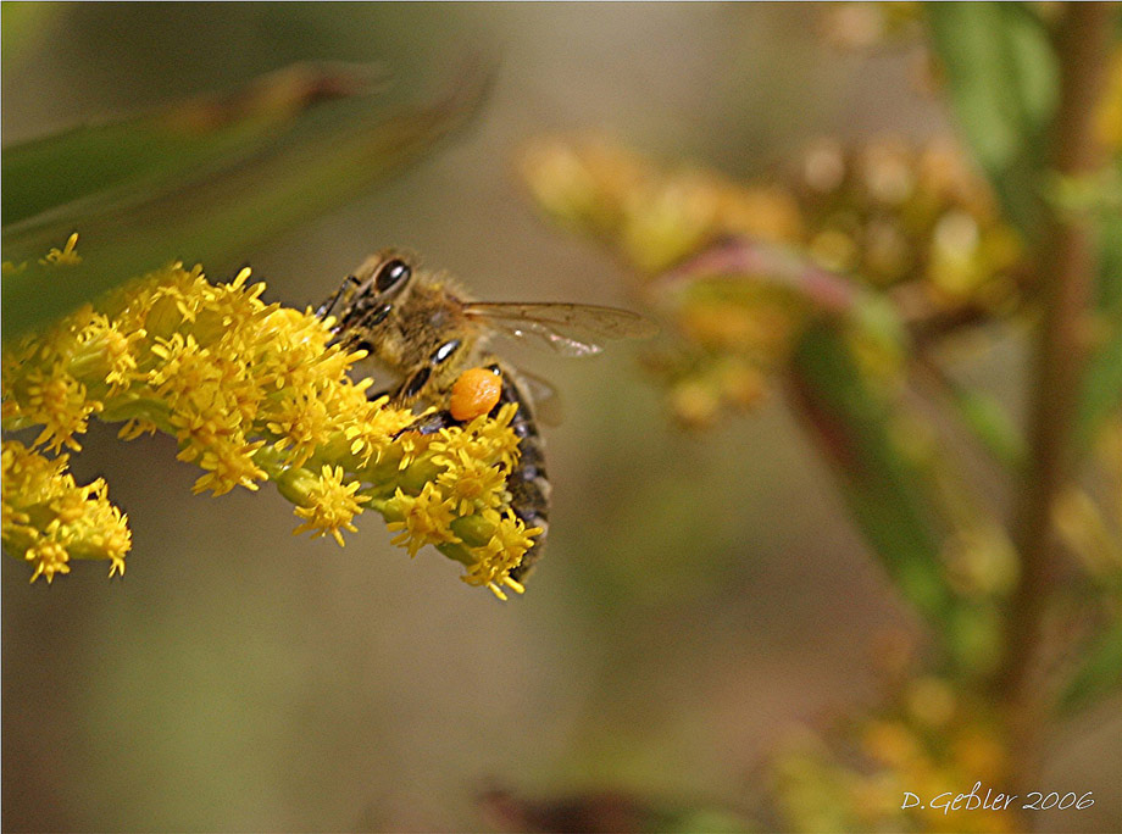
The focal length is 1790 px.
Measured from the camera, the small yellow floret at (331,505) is 79 mm away.
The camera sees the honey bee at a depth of 97 mm.
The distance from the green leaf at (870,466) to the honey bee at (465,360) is 32 mm.
